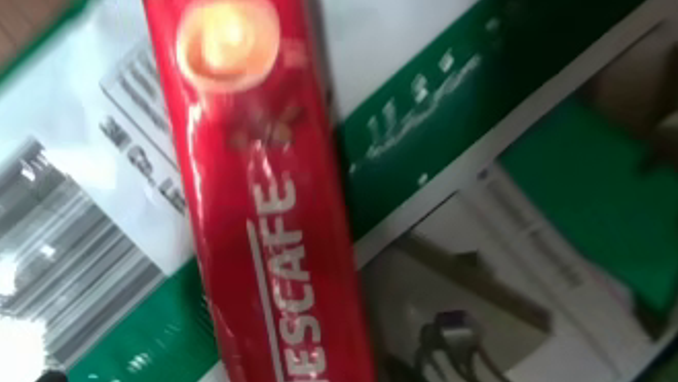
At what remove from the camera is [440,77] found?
0.429 ft

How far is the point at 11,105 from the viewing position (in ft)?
0.384

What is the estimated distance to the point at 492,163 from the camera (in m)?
0.133

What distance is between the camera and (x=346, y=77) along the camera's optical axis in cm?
12.8

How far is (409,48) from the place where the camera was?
129 mm

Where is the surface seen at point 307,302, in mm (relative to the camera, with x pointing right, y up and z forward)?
(-6, -20, 123)

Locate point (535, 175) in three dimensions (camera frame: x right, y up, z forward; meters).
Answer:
(0.036, 0.003, 0.135)

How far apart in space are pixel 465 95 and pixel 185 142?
5.3 cm

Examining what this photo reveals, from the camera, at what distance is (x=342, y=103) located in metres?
0.129

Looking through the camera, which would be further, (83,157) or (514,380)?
(514,380)

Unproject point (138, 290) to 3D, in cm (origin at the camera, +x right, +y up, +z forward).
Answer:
(-3.8, -1.9, 12.4)

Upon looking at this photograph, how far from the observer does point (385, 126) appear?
0.131 meters

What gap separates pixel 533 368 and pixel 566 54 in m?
0.060

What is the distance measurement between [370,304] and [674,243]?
0.057 meters

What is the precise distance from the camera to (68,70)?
0.388 ft

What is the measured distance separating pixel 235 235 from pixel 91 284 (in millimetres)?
30

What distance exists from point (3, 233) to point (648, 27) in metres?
0.125

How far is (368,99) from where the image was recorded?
0.425 ft

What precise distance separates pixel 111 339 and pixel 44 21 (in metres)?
0.065
